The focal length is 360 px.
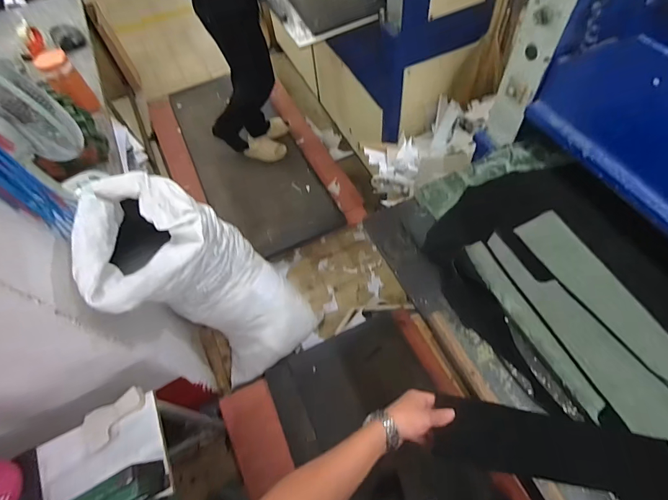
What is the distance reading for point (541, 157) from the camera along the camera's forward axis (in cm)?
86.9

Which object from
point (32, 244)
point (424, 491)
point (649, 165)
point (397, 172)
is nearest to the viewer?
point (649, 165)

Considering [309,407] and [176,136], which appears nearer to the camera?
[309,407]

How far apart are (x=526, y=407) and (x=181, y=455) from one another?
143.0 centimetres

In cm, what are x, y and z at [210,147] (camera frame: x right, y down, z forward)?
(-75.5, -63.0, 222.4)

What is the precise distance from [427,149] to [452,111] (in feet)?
0.604

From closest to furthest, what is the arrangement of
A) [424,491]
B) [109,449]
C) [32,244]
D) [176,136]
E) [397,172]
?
[32,244] < [109,449] < [424,491] < [397,172] < [176,136]

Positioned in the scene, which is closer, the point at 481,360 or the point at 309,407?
the point at 481,360

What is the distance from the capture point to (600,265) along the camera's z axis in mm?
706

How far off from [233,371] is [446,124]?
4.789 ft

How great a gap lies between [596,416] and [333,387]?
40.54 inches

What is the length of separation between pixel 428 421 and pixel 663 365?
0.418m

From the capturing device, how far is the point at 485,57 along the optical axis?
1503 millimetres

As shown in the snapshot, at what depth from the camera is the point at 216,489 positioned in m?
1.476

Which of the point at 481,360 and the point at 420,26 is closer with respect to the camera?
the point at 481,360

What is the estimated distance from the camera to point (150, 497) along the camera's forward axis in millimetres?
817

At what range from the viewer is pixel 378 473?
1.369m

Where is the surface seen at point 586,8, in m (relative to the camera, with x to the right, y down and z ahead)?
(0.451, -0.431, 0.643)

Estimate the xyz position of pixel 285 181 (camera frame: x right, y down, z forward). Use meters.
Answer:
(-0.275, -0.387, 2.041)

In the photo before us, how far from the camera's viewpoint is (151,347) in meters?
1.148

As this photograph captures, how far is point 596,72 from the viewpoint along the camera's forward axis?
0.672m

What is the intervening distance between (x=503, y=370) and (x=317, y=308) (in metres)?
1.255

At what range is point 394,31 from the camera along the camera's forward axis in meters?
1.286
